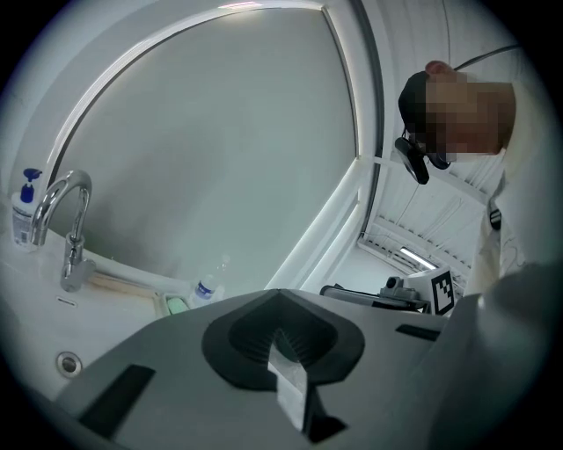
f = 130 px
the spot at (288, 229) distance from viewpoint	1033 millimeters
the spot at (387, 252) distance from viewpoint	2952 millimeters
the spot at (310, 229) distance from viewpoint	1249 millimeters
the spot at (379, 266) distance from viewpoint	2999 millimeters
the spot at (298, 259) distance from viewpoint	1180 millimeters
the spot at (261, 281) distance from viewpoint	1103 millimeters
